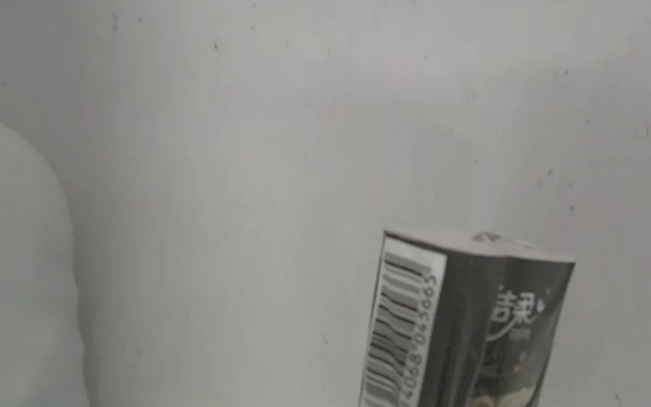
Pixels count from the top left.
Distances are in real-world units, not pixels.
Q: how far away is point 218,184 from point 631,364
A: 13.8 cm
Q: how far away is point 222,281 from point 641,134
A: 14.0 cm
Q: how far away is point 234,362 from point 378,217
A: 6.2 cm
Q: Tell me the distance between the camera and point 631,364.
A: 14.9 cm
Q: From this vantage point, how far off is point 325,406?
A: 15.3 cm
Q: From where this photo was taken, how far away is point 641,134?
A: 16.0 cm
